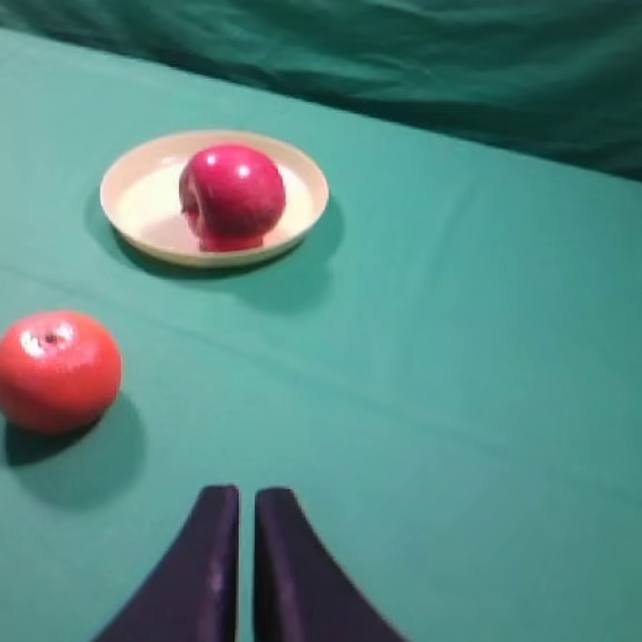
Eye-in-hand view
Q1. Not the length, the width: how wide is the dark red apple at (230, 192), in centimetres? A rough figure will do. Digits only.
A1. 7

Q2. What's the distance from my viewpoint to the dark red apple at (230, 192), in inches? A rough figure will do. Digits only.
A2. 18

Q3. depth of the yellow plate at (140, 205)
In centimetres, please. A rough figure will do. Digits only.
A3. 53

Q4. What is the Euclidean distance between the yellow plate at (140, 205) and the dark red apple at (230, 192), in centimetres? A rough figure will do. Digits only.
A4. 10

